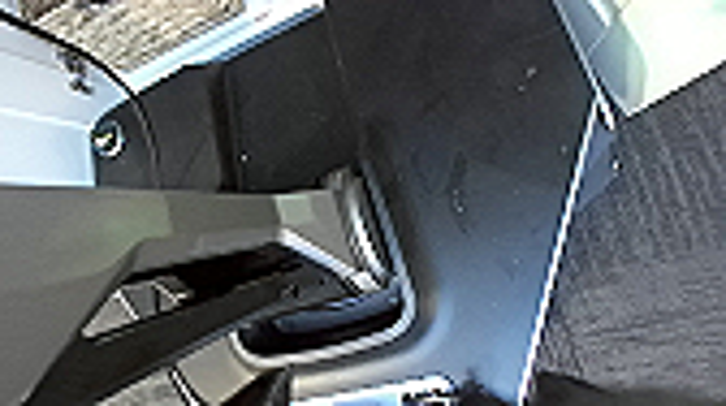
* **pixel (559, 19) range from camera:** 37 cm
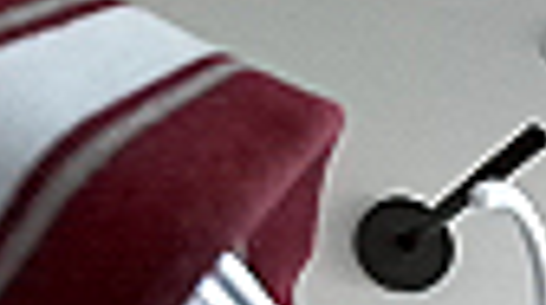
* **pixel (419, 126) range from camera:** 30 cm
